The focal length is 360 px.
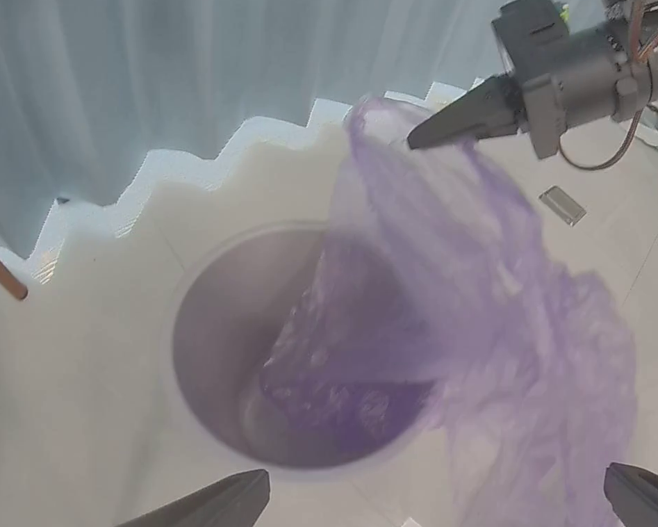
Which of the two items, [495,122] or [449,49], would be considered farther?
[449,49]

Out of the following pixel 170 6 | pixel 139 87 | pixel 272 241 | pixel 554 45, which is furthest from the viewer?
pixel 139 87

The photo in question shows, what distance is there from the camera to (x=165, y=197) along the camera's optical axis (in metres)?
0.677

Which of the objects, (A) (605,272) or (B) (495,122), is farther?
(A) (605,272)

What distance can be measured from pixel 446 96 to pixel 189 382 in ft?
3.428

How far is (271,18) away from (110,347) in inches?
23.65

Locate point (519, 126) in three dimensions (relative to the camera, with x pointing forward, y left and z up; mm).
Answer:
(210, -121, 95)

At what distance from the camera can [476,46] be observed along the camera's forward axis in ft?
2.970

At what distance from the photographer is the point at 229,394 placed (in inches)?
17.58

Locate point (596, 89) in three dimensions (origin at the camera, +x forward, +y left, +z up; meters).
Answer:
(0.169, -0.156, 0.113)

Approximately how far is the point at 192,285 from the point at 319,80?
0.656m

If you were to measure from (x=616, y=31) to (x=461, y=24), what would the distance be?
83.8 centimetres

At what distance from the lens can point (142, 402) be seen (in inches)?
18.00

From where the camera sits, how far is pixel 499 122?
0.208 m

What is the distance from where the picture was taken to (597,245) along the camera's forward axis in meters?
0.727

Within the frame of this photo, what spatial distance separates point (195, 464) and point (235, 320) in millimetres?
203

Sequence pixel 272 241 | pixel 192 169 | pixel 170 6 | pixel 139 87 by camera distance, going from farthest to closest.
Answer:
pixel 192 169 > pixel 139 87 > pixel 170 6 > pixel 272 241

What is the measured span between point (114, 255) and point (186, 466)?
0.363m

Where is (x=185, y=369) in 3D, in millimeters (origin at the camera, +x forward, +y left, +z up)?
(282, 117, -81)

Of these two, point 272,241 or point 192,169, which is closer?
point 272,241

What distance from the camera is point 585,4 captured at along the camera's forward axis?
3.003ft

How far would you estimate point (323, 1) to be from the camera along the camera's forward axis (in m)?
0.578

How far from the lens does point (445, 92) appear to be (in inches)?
39.54
